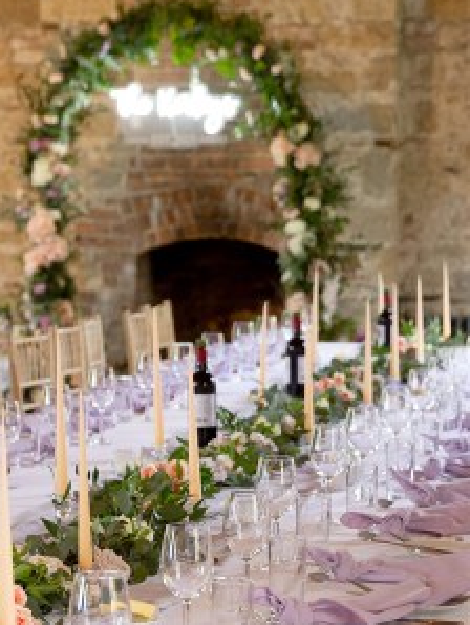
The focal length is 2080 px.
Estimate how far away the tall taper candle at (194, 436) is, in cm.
464.1
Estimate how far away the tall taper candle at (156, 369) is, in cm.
569.7
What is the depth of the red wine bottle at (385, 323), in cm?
937.5
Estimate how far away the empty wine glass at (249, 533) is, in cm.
416.4
